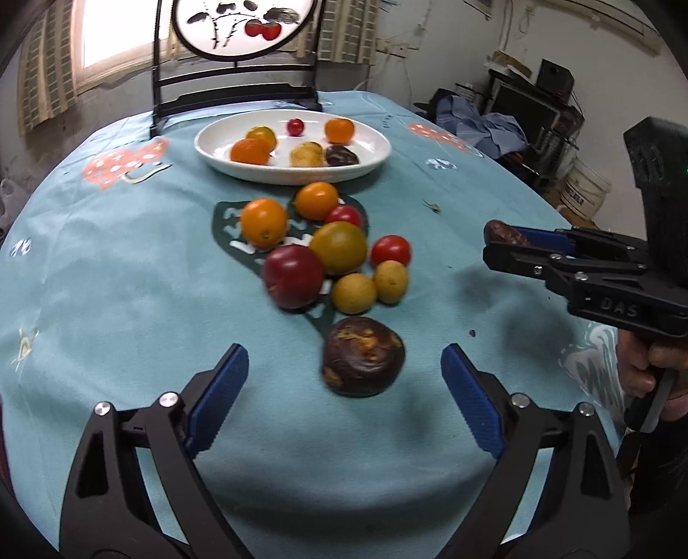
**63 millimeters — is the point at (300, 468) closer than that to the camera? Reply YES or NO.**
NO

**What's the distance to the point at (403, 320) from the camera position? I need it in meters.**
0.173 meters

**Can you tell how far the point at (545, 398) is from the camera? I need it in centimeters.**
13.1 centimeters

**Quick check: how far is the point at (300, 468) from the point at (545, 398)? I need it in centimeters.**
16.8 centimeters

